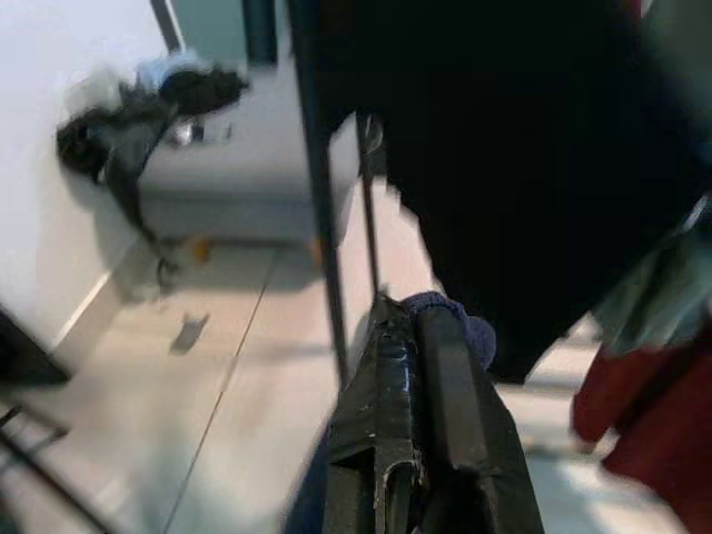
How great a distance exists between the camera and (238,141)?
871 mm

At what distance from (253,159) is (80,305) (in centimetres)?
48.1

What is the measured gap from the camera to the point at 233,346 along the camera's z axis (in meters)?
0.95

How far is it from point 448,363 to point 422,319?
0.054ft

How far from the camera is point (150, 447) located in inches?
32.42

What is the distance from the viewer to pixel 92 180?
89.6cm

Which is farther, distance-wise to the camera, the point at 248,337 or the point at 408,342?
the point at 248,337

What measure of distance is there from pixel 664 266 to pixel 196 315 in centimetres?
92.3

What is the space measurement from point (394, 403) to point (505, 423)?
0.056ft

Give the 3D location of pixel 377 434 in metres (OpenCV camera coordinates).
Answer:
(0.003, 0.025, 0.066)

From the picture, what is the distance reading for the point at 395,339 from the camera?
0.278ft

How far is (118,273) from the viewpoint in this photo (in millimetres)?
1014

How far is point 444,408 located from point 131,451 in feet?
3.02

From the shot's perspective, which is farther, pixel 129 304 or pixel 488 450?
pixel 129 304

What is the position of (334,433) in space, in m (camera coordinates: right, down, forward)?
(-0.004, 0.028, 0.074)

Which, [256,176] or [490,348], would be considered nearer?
[490,348]

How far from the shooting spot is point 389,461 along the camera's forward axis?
2.44 inches

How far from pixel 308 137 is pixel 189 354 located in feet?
2.53

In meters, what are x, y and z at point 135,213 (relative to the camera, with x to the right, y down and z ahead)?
(-0.431, -0.101, 0.870)

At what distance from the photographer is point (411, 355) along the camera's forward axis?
0.08 metres

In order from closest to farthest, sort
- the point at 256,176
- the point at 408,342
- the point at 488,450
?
1. the point at 488,450
2. the point at 408,342
3. the point at 256,176

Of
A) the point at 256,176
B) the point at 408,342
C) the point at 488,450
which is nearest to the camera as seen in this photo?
the point at 488,450

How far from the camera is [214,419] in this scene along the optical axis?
85.4 cm
